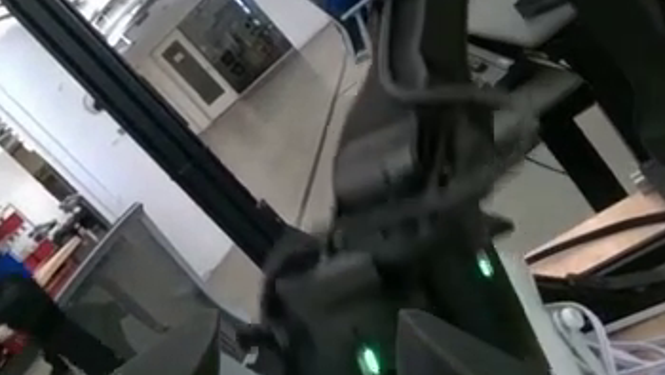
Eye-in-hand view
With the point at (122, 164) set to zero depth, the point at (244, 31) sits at 1.02 metres.
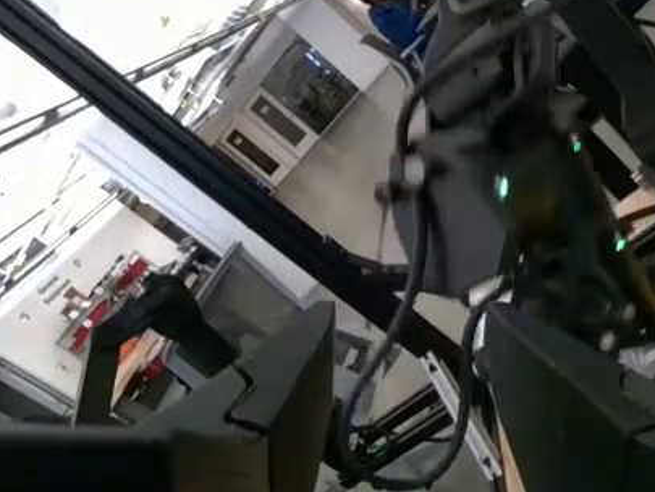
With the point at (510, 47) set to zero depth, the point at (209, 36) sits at 4.56 metres.
